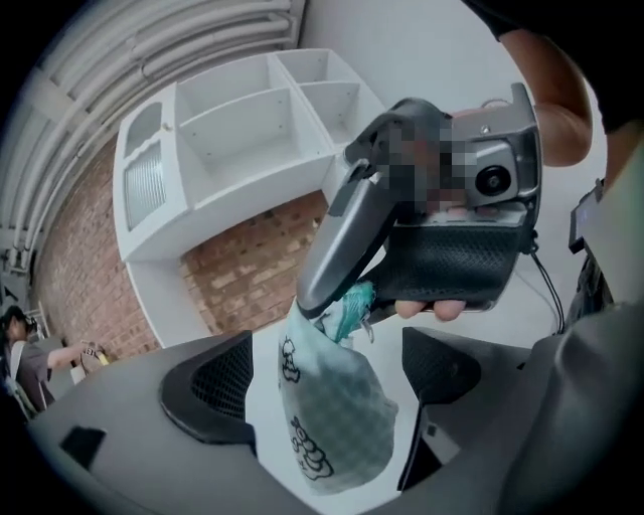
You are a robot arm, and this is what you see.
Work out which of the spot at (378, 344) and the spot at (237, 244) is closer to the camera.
the spot at (378, 344)
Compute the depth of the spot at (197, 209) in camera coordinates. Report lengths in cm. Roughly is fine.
31 centimetres
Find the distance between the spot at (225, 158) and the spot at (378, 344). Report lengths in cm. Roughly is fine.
88 centimetres
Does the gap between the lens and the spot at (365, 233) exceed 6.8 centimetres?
yes
